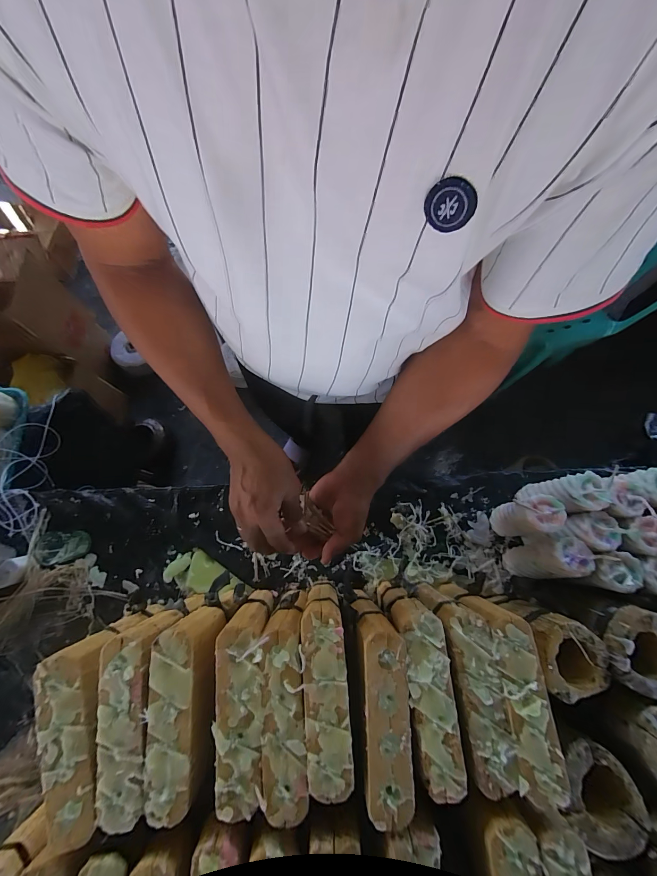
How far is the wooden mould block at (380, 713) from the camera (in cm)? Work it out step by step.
Opposite edges: (377, 606), (393, 833)
True size: about 24.7 cm
Size in the image = sqrt((393 - 377)^2 + (833 - 606)^2) = 228 px
Focal length: about 320 px
Distance = focal length * true size / size in the image = 320 * 24.7 / 228 = 34.7 cm
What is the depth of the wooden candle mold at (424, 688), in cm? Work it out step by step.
Opposite edges: (412, 599), (451, 804)
True size: about 22.9 cm
Size in the image = sqrt((451 - 412)^2 + (804 - 599)^2) = 209 px
Distance = focal length * true size / size in the image = 320 * 22.9 / 209 = 35.1 cm
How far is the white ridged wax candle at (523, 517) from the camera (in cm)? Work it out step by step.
Opposite edges: (489, 521), (566, 512)
True size: about 12.3 cm
Size in the image = sqrt((566 - 489)^2 + (521 - 512)^2) = 78 px
Distance = focal length * true size / size in the image = 320 * 12.3 / 78 = 50.5 cm
